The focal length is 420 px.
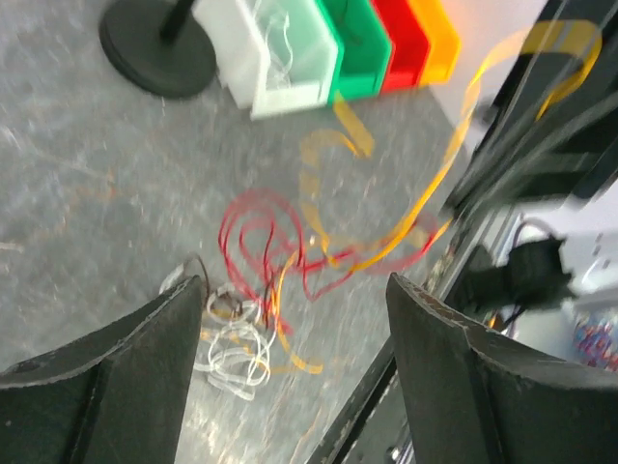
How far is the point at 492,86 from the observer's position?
0.759m

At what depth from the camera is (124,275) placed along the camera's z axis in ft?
1.080

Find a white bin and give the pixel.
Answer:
(270, 49)

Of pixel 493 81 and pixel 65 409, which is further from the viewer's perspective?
pixel 493 81

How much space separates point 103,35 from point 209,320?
27.7 centimetres

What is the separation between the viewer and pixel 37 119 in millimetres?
322

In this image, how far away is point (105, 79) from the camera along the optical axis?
14.57 inches

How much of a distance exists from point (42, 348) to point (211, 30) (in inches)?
13.48

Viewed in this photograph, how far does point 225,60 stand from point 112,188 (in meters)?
0.188

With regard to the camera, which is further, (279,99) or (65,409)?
(279,99)

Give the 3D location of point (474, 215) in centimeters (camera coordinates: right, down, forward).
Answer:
(6.8, -0.7, 17.4)

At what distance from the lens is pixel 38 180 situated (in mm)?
310

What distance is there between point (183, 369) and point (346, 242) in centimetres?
39.1

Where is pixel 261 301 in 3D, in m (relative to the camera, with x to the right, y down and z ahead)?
(-0.047, 0.067, 0.404)

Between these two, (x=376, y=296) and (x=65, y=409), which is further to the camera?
(x=376, y=296)

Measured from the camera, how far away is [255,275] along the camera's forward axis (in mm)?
408

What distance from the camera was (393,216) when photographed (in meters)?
0.582

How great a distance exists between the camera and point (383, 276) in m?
0.529

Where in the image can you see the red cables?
(266, 242)
